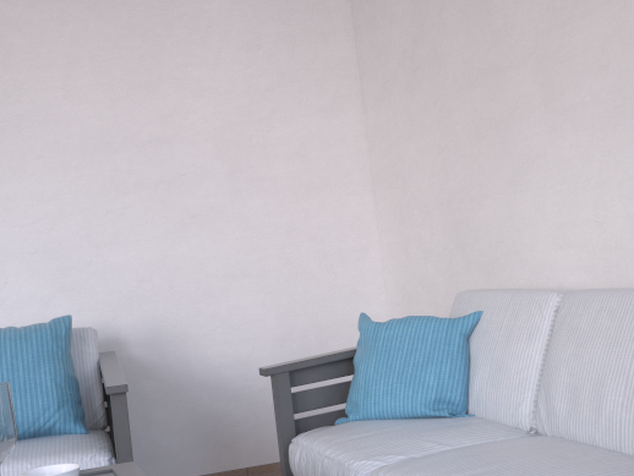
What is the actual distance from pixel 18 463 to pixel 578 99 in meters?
2.03

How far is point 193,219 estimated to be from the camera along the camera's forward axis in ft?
14.6

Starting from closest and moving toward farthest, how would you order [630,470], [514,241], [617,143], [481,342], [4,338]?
1. [630,470]
2. [617,143]
3. [481,342]
4. [514,241]
5. [4,338]

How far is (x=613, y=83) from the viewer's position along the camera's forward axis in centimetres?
293

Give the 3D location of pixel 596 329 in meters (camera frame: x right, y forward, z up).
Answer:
(0.69, 2.71, -0.23)

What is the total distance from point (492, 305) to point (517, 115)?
0.62m

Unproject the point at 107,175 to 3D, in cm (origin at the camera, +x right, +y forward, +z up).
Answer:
(-85, 435, 25)

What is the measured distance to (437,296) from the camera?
418 centimetres

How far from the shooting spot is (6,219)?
4223 millimetres

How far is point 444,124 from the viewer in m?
3.95

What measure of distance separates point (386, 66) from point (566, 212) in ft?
4.61

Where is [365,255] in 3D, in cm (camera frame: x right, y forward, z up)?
(21, 467, -7)

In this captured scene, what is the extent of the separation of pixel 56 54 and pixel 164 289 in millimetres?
1040

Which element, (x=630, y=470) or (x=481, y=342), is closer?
(x=630, y=470)

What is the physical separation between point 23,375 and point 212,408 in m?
0.93

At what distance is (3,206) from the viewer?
422cm

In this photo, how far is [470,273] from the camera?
3.88m

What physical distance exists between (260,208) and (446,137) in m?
0.95

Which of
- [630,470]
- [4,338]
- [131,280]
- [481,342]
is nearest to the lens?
[630,470]

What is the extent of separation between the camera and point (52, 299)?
168 inches

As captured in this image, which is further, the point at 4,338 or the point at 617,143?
the point at 4,338

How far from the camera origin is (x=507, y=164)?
3.54 m

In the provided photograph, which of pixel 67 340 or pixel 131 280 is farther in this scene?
pixel 131 280
